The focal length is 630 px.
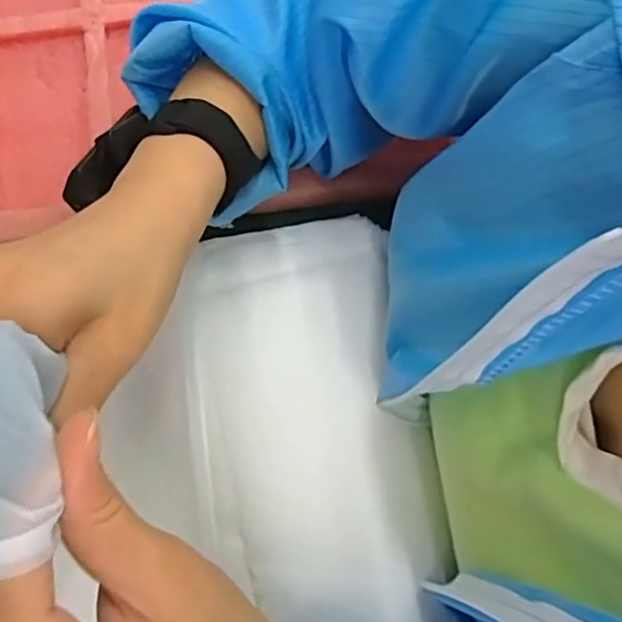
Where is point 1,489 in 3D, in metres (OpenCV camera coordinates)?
(-0.077, 0.044, 0.157)

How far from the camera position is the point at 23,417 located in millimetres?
173

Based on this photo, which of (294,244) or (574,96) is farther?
(294,244)

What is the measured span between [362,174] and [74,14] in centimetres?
24.3

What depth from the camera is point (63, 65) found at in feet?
1.396

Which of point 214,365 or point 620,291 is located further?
point 214,365

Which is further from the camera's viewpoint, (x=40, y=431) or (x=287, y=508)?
(x=287, y=508)

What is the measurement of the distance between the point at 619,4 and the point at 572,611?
0.197m

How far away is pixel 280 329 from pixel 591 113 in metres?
0.220

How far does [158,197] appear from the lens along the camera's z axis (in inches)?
10.44

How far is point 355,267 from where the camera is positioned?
1.307 feet

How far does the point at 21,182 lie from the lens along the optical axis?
0.398m

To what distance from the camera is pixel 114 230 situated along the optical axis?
248 millimetres

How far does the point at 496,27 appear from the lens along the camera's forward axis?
0.815ft

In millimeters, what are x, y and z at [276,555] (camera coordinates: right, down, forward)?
(-22, 127, 368)

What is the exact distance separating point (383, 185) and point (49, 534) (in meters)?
0.325

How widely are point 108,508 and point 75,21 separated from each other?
1.236 feet

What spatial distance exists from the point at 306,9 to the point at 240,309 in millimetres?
182

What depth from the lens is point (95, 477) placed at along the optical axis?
17.9 centimetres

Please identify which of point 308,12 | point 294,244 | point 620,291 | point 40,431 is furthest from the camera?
point 294,244

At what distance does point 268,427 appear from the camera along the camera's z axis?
387 mm

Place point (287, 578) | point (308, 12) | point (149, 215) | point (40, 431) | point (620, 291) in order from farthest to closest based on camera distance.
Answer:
point (287, 578) > point (308, 12) > point (149, 215) > point (620, 291) > point (40, 431)

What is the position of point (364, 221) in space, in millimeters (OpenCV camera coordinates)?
(34, -61, 424)
